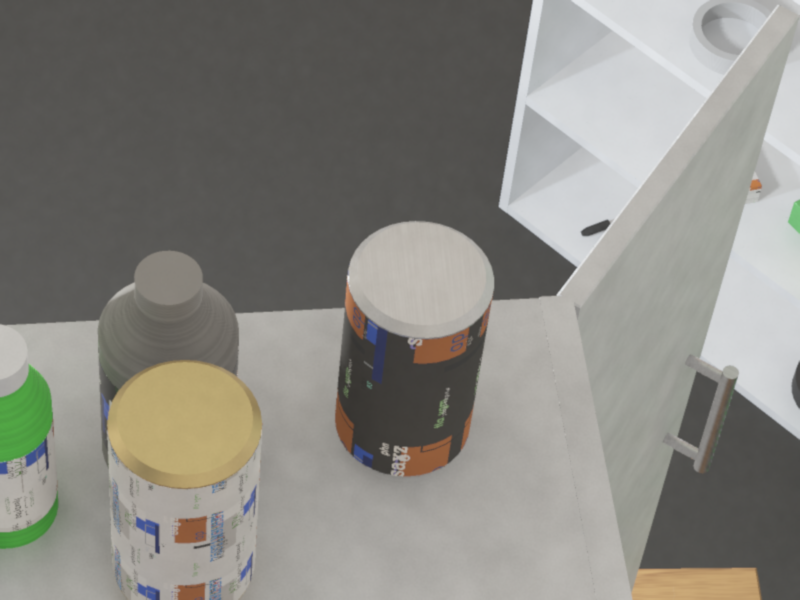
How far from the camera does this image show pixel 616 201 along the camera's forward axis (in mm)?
3046

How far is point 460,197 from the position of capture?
3049 mm

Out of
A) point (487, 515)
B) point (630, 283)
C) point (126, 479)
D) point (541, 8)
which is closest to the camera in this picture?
point (126, 479)

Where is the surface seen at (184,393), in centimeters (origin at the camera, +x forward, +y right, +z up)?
(107.6, -9.3, -4.0)

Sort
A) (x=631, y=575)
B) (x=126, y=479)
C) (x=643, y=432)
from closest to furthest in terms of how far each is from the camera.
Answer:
1. (x=126, y=479)
2. (x=643, y=432)
3. (x=631, y=575)

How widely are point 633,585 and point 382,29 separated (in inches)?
56.10

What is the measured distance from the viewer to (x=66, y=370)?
122.7cm

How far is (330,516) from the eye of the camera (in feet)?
3.898

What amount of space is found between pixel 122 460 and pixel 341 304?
1882 millimetres

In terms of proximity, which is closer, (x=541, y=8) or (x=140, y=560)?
(x=140, y=560)

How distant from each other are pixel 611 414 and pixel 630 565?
383 mm

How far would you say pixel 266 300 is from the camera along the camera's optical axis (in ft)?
9.624

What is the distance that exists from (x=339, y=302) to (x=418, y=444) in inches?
69.49

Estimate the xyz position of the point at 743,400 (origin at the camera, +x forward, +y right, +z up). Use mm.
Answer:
(2898, 397, -116)

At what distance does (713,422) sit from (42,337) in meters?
0.571

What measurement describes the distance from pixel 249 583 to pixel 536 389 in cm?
18.2

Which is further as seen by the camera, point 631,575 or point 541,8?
point 541,8

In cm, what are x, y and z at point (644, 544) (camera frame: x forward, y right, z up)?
(186.1, 18.2, -18.2)

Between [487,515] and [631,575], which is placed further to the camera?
[631,575]

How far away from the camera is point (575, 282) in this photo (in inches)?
50.51

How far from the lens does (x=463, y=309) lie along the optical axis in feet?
3.656

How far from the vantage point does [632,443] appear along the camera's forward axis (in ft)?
5.263

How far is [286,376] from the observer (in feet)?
4.051
